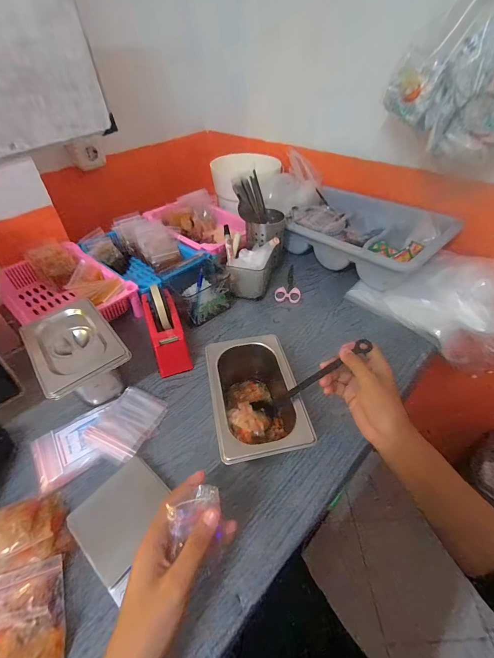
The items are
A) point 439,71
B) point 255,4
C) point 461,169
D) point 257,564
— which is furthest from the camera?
point 255,4

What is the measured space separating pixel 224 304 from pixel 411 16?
0.651 meters

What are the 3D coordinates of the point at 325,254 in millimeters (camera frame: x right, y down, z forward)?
(190, -181, 726)

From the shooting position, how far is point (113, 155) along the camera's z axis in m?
0.890

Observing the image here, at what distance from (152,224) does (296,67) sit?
55.6 centimetres

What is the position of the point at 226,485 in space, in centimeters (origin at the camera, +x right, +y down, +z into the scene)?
(-2.7, 20.9, 40.1)

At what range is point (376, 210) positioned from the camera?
773 mm

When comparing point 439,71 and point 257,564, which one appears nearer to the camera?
point 257,564

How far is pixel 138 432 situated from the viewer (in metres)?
0.439

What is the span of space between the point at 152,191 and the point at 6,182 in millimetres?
438

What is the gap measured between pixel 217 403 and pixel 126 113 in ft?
3.008

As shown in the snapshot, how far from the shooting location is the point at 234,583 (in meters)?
0.331

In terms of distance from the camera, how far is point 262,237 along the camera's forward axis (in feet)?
2.282

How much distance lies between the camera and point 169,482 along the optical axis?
39.8 cm

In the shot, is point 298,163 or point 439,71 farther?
point 298,163

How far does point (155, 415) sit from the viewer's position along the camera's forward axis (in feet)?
1.527

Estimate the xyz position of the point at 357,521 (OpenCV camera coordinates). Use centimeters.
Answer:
(37.2, 64.8, 100.7)

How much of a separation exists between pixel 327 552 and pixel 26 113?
55.85 inches

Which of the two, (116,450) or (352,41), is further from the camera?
(352,41)

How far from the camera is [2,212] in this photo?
0.637 meters

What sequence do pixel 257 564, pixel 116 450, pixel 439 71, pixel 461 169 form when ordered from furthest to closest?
1. pixel 461 169
2. pixel 439 71
3. pixel 116 450
4. pixel 257 564

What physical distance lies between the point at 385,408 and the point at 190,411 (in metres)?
0.289

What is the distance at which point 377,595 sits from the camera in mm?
915
